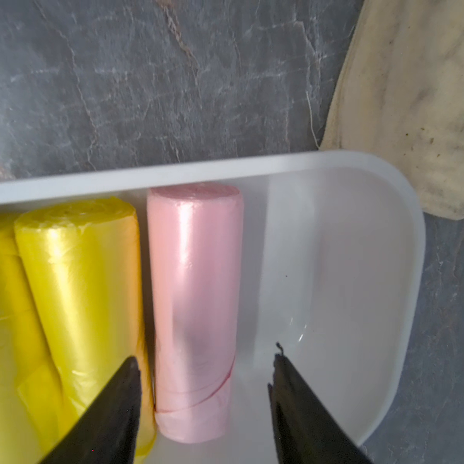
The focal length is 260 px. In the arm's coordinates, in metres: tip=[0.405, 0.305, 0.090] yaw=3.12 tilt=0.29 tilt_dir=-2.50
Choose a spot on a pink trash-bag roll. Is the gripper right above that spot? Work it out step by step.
Pink trash-bag roll: pixel (195, 281)
Spot straight below the gripper: (192, 332)
Offset right in the image: about 0.001 m
Offset up in the image: about 0.024 m
Image right, in the arm's axes = (cos(yaw), sin(yaw)) = (cos(3.12), sin(3.12)) = (-1.000, 0.022)
Image up, in the arm's axes = (-sin(yaw), cos(yaw)) = (-0.022, -1.000)
Move = offset right * image right + offset up * image up = 0.001 * (-1.000, 0.022) + 0.024 * (-0.022, -1.000) = (-0.002, -0.024) m
Target = tip + move = (0.405, 0.305) + (-0.002, -0.024) = (0.403, 0.281) m
Distance to move = sqrt((-0.002)^2 + (-0.024)^2) = 0.024 m
Lined up (within 0.02 m)? 0.024 >= 0.02, so no
